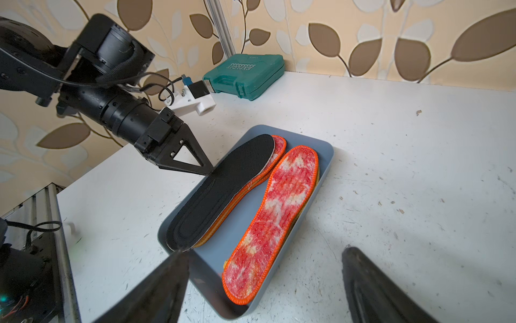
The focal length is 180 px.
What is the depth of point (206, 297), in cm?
22.3
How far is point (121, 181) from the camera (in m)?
0.461
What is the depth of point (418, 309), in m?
0.062
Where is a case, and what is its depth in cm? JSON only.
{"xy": [246, 74], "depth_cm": 56.3}
